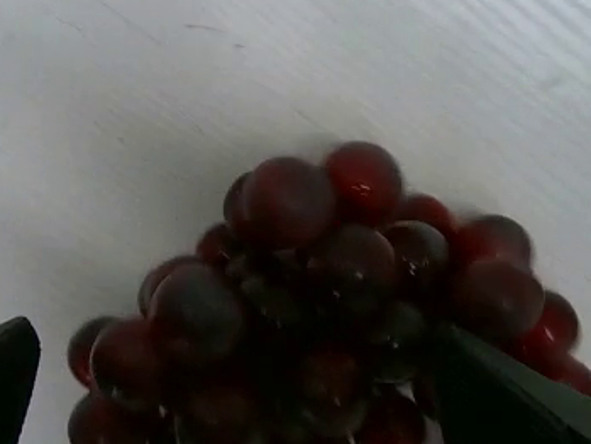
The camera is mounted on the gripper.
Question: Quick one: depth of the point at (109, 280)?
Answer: Roughly 7.3 inches.

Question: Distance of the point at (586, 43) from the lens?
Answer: Close to 6.3 inches.

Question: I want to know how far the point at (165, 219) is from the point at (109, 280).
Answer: The distance is about 1.0 inches.

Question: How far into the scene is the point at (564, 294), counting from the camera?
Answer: 7.0 inches, roughly.

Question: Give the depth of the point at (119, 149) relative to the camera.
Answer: Maybe 6.9 inches.

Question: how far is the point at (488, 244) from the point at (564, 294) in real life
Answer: Around 1.4 inches, point to point.

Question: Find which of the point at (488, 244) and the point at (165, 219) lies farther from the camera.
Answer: The point at (165, 219).

